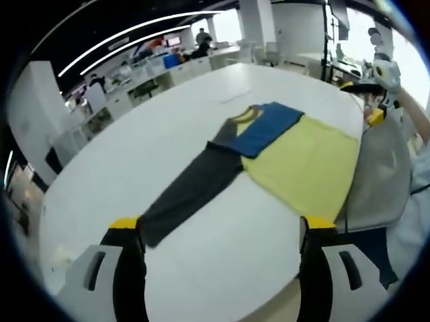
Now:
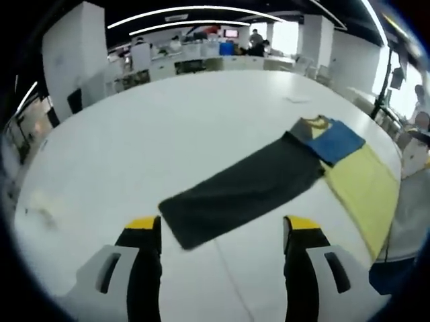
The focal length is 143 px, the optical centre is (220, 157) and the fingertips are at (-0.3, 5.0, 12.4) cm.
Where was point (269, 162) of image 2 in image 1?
[194, 173]
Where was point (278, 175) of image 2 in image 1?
[201, 182]
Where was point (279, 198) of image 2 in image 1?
[202, 200]
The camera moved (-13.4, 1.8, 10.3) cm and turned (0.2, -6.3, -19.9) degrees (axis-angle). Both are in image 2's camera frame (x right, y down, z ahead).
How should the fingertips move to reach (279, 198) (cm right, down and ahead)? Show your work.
Same point in image 1: (202, 200)
Lens distortion: too large to triangulate
Estimated depth ~ 21.3 cm
Right of the camera ~ 9.5 cm
Down from the camera ~ 6.7 cm
From the fingertips = (right, down, depth) - fingertips = (9.5, 6.7, 21.3) - (-0.3, 5.0, 12.4) = (9.8, 1.7, 8.9) cm
Between the fingers? no
